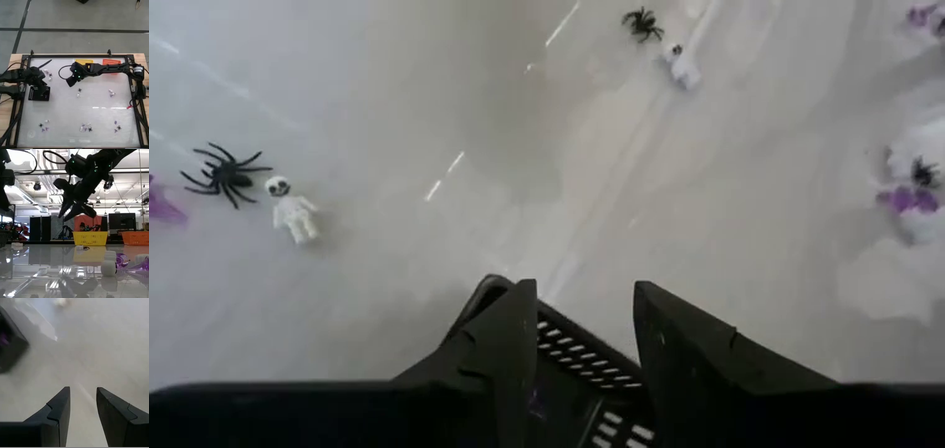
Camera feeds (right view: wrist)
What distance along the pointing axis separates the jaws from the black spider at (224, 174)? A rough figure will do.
Estimated 9cm.
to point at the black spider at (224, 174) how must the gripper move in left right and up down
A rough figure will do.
Go 17cm to the left and 1cm up.
